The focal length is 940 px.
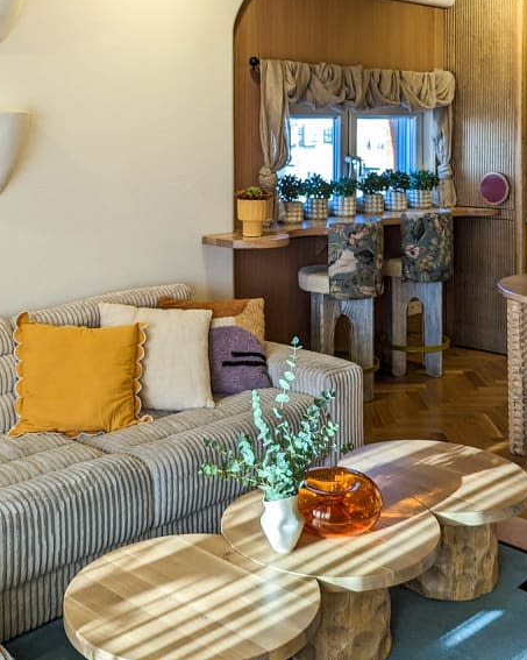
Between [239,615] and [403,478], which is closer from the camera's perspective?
[239,615]

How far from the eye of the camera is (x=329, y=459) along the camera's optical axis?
13.3 ft

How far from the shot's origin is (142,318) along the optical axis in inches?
157

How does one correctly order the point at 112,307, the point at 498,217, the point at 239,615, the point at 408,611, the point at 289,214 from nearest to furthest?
the point at 239,615, the point at 408,611, the point at 112,307, the point at 289,214, the point at 498,217

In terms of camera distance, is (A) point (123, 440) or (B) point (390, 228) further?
(B) point (390, 228)

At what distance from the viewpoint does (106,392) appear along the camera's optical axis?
12.0 ft

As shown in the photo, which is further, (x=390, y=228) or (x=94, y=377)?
(x=390, y=228)

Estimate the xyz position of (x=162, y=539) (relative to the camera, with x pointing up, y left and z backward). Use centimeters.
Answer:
(-61, 30, -281)

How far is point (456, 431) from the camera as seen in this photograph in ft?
16.3

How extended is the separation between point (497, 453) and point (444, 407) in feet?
2.57

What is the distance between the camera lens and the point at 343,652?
9.23 feet

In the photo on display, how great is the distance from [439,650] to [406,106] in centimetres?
424

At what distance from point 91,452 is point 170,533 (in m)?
0.41

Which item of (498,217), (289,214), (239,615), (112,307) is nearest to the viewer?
(239,615)

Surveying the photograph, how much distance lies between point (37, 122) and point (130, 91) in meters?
0.55

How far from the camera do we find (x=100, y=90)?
14.0 ft

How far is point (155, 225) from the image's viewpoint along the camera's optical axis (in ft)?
15.1

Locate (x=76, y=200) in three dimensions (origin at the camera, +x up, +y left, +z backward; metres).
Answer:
(0.59, 0.86, -4.25)

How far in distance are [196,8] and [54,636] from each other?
3.03 metres

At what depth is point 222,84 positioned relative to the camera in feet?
15.8

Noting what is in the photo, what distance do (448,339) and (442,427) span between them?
4.11 feet

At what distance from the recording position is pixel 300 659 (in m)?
2.85

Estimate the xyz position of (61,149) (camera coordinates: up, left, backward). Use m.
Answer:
(0.81, 0.91, -4.15)
